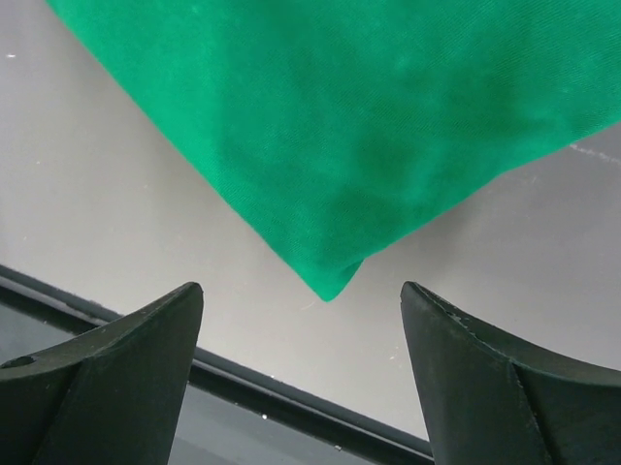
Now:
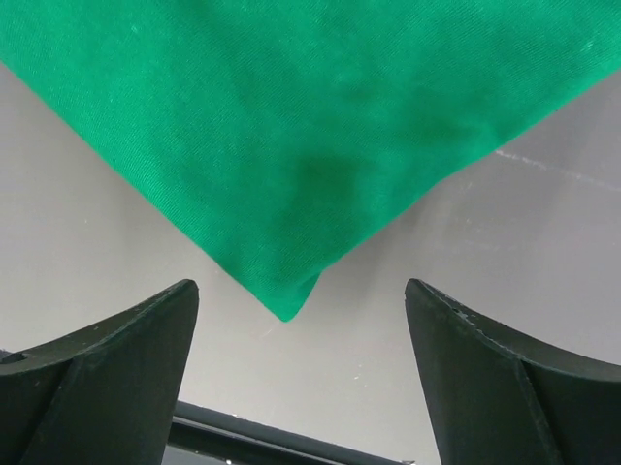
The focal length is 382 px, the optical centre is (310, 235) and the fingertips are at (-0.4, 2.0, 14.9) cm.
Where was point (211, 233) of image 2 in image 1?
[259, 213]
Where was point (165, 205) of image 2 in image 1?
[217, 183]
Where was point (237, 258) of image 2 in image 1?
[283, 238]
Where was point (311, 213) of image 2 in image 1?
[360, 201]
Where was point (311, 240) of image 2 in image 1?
[357, 227]
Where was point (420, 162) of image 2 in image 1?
[481, 154]
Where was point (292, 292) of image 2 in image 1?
[335, 275]
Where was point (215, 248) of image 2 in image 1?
[263, 227]
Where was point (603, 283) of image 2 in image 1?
out of view
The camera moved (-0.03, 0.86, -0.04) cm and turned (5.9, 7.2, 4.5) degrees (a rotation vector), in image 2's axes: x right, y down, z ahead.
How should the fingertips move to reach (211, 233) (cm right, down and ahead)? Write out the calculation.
In image 1: (259, 213)
Lens distortion: small
With the camera's turn undone = (259, 213) rotated by (-5.9, -7.2, -4.5) degrees = (209, 258)
Shift in y = 258 - 233 = 25 px
Pixels from centre = 258 - 235 = 23 px
Depth = (focal length · move down - pixels from centre · move ahead) / shift = (382 · 0.86 - 23 · (-0.04)) / 25 = (328.52 - (-0.92)) / 25 = 329.44 / 25 = 13.2 cm
Right of the camera = (x - centre x) · depth / focal length = (211 - 310) · 13.2 / 382 = -3.4 cm
Down from the camera = (y - centre y) · depth / focal length = (233 - 235) · 13.2 / 382 = -0.1 cm
Offset = (right, down, depth) - fingertips = (-3.4, -0.1, 13.2) - (-0.4, 2.0, 14.9) = (-3.0, -2.1, -1.7) cm
Between the fingers? no
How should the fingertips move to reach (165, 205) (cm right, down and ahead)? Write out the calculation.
In image 1: (217, 183)
Lens distortion: small
With the camera's turn undone = (217, 183) rotated by (-5.9, -7.2, -4.5) degrees = (163, 231)
Shift in y = 231 - 205 = 26 px
Pixels from centre = 231 - 235 = -4 px
Depth = (focal length · move down - pixels from centre · move ahead) / shift = (382 · 0.86 - (-4) · (-0.04)) / 26 = (328.52 - 0.16) / 26 = 328.36 / 26 = 12.6 cm
Right of the camera = (x - centre x) · depth / focal length = (165 - 310) · 12.6 / 382 = -4.8 cm
Down from the camera = (y - centre y) · depth / focal length = (205 - 235) · 12.6 / 382 = -1.0 cm
Offset = (right, down, depth) - fingertips = (-4.8, -1.0, 12.6) - (-0.4, 2.0, 14.9) = (-4.4, -3.0, -2.3) cm
Between the fingers? no
